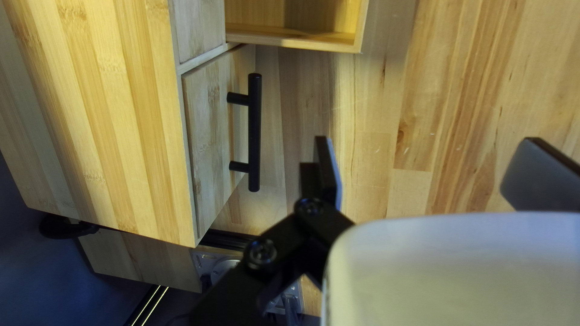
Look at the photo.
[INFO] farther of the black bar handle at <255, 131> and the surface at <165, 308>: The surface at <165, 308>.
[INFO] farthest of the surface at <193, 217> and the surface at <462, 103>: The surface at <462, 103>.
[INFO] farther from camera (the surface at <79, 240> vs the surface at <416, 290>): The surface at <79, 240>.
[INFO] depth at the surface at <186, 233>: 11 inches.
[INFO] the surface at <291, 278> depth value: 4 inches.
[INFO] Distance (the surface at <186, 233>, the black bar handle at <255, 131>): 4 inches.
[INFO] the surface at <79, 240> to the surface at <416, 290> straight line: 28 inches.
